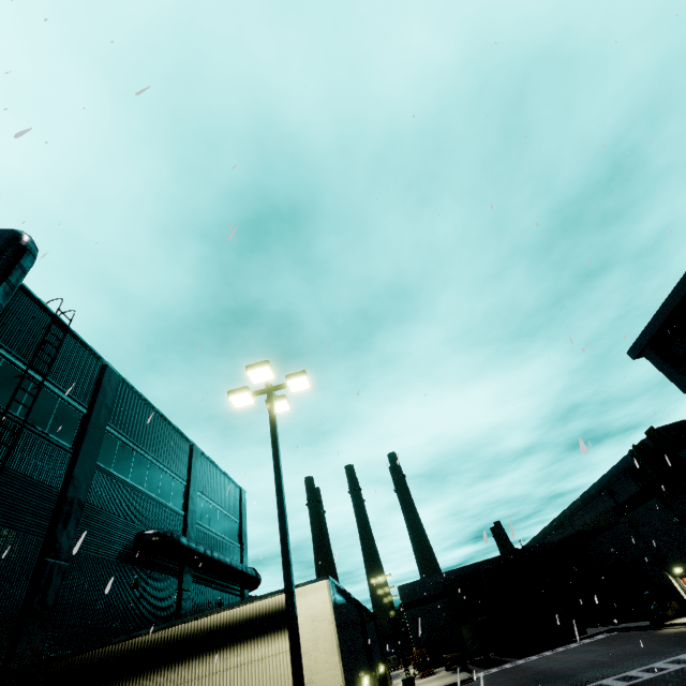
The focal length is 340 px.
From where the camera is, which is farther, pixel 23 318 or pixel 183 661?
pixel 23 318

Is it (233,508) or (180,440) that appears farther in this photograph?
(233,508)

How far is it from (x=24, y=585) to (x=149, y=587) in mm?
5947

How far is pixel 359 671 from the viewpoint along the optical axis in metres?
11.0

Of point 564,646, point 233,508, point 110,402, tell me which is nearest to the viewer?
point 110,402

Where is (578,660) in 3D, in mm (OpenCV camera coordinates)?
(17459, 23584, 25453)

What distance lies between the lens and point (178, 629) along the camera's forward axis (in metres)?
8.55

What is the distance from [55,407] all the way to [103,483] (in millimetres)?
3462

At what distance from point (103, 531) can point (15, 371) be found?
6439 millimetres

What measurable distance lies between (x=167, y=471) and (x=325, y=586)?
41.6 feet

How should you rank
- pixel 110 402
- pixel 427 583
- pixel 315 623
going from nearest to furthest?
pixel 315 623
pixel 110 402
pixel 427 583

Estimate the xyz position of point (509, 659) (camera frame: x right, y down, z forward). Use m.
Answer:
(18.71, 35.55, 38.50)

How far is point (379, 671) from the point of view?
16.2 meters

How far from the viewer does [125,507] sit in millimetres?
14070

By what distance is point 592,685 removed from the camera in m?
17.7

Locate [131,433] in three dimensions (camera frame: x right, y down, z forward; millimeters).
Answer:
(-9682, 4142, 15688)

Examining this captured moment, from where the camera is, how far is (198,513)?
65.6 feet

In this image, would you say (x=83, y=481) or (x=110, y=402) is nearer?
(x=83, y=481)

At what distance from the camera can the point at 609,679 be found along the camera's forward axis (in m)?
17.9

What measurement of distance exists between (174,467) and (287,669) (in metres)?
13.3

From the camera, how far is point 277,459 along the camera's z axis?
8914 mm

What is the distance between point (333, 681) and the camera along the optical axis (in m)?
7.37

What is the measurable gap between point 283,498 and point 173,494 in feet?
42.4
